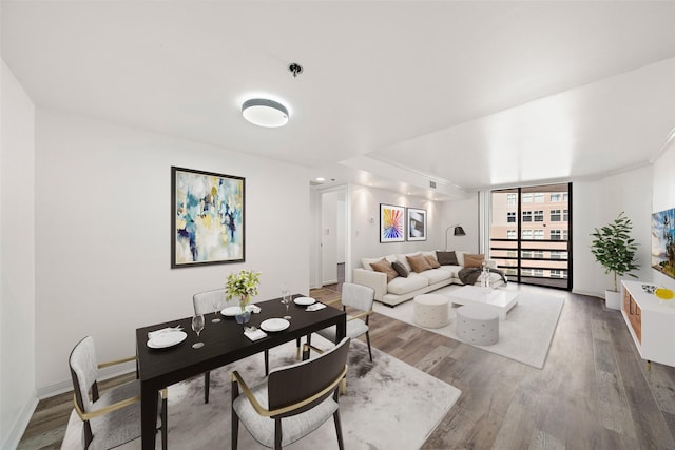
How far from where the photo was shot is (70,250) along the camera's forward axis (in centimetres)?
218

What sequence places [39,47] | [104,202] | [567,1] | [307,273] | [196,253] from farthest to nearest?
[307,273]
[196,253]
[104,202]
[39,47]
[567,1]

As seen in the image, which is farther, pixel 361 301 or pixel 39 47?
pixel 361 301

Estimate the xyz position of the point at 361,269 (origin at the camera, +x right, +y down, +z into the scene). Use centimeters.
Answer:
(48, 89, 492)

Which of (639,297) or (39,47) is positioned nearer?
(39,47)

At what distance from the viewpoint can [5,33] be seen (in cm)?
131

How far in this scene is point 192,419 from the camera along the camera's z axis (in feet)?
5.98

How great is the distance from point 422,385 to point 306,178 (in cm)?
312

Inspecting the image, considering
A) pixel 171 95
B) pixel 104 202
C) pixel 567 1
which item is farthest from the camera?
pixel 104 202

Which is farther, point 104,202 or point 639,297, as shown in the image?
point 639,297

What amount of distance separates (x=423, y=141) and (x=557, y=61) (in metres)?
1.96

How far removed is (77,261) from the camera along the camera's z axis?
2.20m

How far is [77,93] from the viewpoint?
1883mm

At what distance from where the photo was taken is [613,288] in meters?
4.86

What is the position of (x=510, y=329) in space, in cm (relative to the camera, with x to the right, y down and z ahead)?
(247, 149, 348)

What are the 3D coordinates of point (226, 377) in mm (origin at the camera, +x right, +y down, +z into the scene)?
(-1071, 1472, 2348)

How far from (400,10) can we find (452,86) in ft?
2.74

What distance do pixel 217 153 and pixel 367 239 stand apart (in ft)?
11.5

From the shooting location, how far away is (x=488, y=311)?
11.1 ft

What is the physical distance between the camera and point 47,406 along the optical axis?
1983 mm

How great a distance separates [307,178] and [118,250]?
2525 mm

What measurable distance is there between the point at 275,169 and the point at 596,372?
4361 millimetres

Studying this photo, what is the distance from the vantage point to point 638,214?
14.6 ft
